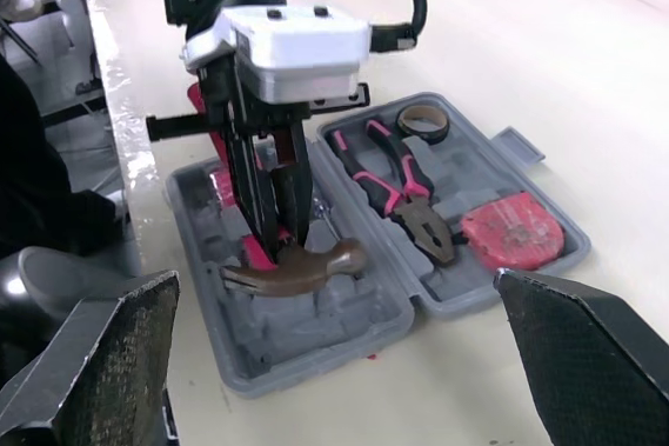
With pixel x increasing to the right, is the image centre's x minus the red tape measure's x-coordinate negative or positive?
negative

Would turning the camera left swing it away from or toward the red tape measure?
away from

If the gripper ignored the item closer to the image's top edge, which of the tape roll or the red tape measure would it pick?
the red tape measure

